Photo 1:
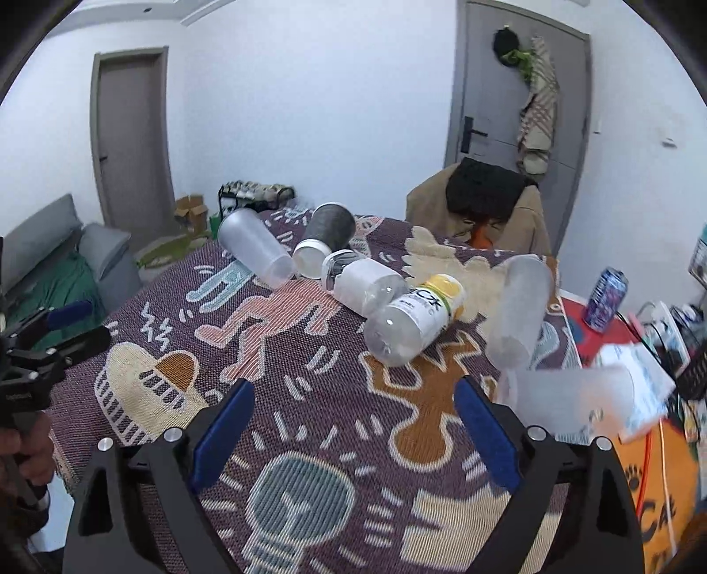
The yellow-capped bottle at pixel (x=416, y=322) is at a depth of 10.3 inches.
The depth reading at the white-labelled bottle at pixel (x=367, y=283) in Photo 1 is 12.4 inches.
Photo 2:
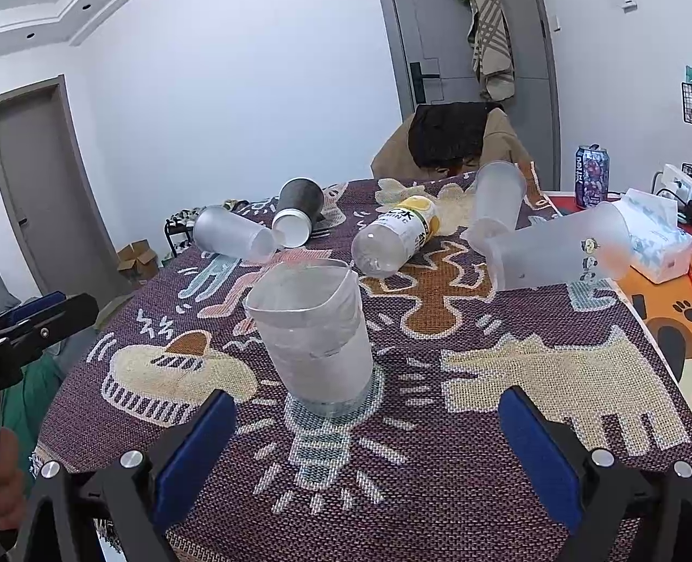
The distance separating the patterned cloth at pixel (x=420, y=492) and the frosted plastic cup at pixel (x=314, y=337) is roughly 4.5 inches.
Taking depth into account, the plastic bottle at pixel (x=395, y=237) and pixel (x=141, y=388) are 13.0 inches apart.
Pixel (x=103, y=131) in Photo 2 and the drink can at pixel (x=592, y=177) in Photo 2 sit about 119.5 inches from each other.
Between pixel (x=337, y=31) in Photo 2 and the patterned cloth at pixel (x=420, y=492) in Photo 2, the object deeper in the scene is pixel (x=337, y=31) in Photo 2.
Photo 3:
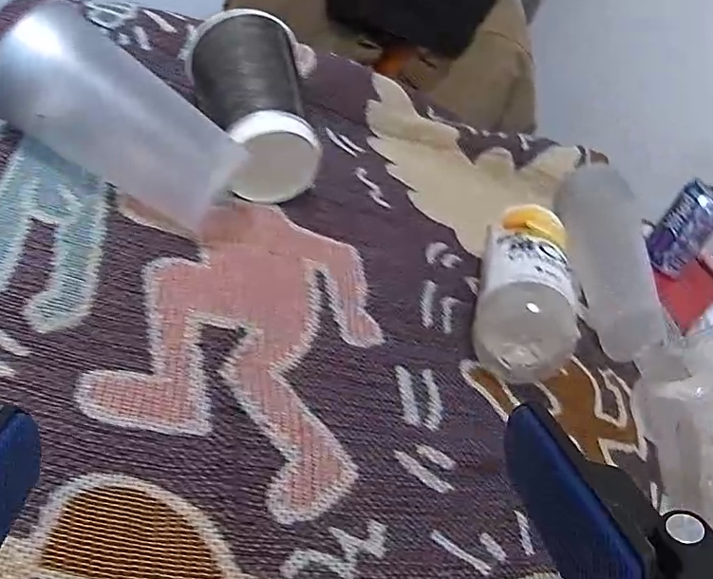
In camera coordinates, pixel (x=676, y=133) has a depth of 46.7 inches.
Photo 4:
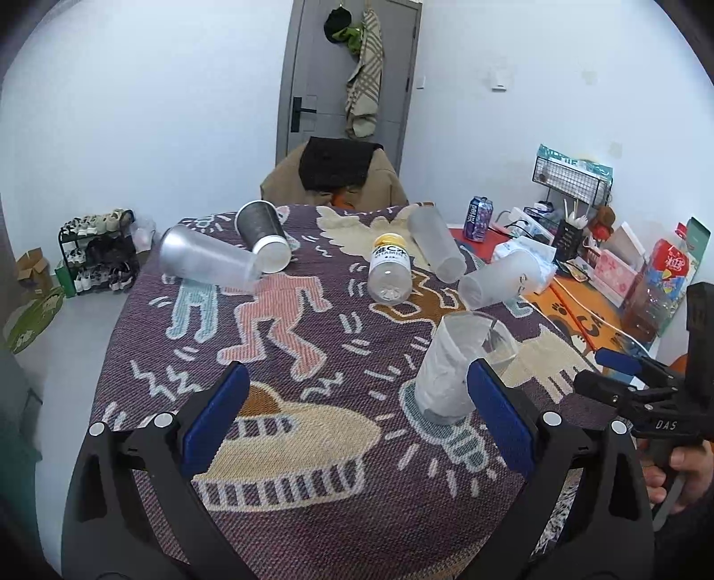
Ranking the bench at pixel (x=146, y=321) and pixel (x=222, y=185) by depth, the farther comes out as pixel (x=222, y=185).
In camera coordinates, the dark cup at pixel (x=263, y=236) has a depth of 16.0 inches.
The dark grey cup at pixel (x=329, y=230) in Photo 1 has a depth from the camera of 16.4 inches.
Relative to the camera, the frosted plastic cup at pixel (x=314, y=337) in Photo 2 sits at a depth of 7.3 inches.
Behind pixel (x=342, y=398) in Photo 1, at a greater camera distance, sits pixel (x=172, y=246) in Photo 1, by 76.5 inches.
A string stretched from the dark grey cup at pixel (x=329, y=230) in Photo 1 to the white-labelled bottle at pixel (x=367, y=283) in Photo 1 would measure 5.8 inches.
